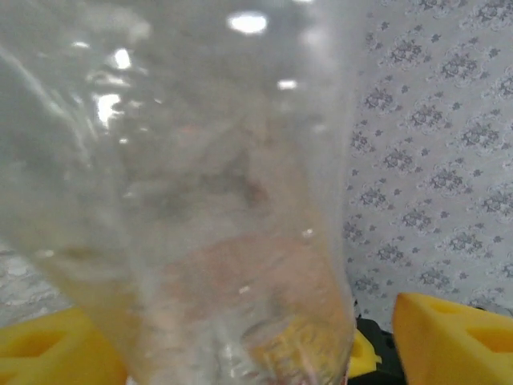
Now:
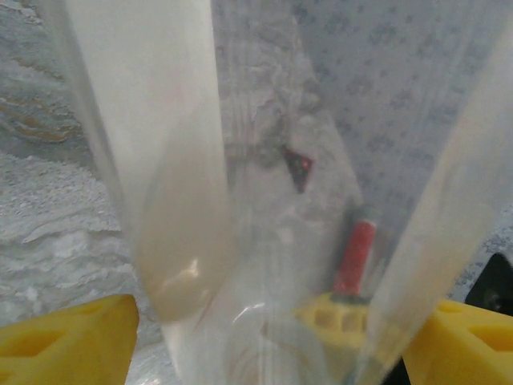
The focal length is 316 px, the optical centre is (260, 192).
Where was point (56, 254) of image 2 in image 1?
[9, 272]
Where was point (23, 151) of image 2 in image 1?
out of view
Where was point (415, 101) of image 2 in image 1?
[364, 143]
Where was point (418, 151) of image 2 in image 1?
[366, 188]
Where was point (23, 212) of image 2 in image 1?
out of view
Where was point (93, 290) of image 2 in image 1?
[43, 308]
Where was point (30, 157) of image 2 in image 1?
out of view
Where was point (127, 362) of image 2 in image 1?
on the gripper
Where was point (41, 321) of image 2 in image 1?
on the gripper
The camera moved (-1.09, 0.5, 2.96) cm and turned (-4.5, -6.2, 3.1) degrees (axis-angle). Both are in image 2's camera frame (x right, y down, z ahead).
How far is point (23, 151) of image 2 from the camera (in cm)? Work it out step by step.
Same point in image 1: out of view, so can't triangulate
Depth by eye: about 21.0 cm
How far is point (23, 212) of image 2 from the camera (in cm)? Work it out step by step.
Same point in image 1: out of view, so can't triangulate
Depth by eye: about 20.2 cm
